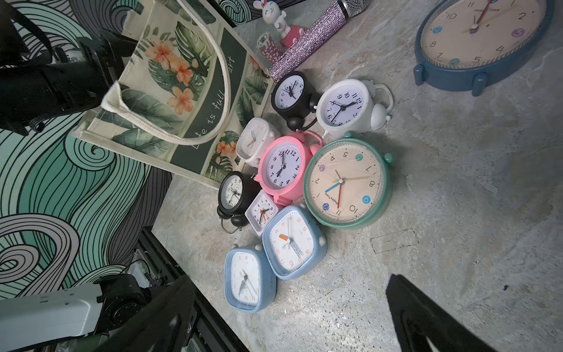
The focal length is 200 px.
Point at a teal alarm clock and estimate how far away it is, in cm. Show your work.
Position in the image: (347, 184)
Endpoints: (345, 229), (350, 137)
Size in pixels = √((350 - 345)² + (229 - 137)²) = 92 px
True size ≈ 12.6 cm
Depth = focal length × true size / size in pixels = 200 × 12.6 / 92 = 27.4 cm
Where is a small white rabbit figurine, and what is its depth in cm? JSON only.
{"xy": [272, 17], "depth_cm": 45.2}
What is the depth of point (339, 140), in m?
0.307
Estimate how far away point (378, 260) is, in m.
0.263
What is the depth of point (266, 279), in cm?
31.6
